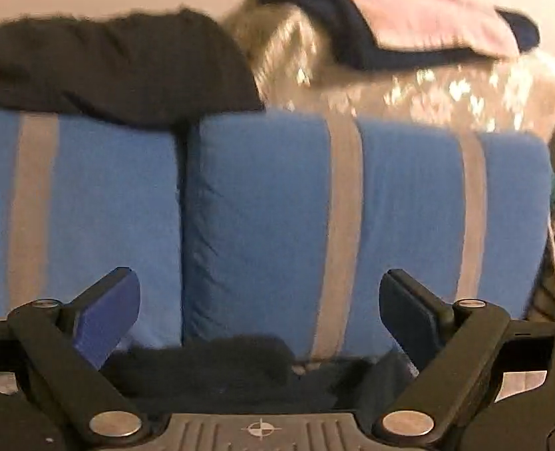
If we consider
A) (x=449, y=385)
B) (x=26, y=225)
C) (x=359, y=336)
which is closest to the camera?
(x=449, y=385)

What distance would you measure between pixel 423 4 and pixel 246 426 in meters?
0.725

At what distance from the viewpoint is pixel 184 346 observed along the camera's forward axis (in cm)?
53.4

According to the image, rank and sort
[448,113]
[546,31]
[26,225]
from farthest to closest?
[546,31], [448,113], [26,225]

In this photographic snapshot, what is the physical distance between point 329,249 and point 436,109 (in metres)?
0.320

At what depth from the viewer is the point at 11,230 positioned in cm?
46.7

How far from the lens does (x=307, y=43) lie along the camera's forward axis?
649mm

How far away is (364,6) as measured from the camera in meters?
0.632

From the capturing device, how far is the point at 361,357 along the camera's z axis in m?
0.667

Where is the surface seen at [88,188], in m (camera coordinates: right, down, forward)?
(-0.205, -0.037, 0.507)

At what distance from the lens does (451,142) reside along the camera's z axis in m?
0.668

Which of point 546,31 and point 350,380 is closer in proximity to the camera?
point 350,380

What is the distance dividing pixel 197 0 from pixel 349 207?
438 millimetres

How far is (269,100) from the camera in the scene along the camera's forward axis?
2.166 ft

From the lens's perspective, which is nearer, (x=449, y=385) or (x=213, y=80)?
(x=449, y=385)

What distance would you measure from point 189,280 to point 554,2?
0.994m

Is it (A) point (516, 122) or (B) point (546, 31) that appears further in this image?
(B) point (546, 31)

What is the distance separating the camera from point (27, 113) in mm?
477

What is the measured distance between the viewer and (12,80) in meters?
0.479

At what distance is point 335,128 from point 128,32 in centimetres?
30.2

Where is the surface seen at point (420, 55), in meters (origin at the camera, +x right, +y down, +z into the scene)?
(0.207, -0.240, 0.656)

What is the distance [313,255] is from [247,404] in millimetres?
196

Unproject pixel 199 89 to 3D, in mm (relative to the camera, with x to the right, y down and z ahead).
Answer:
(-93, -162, 567)
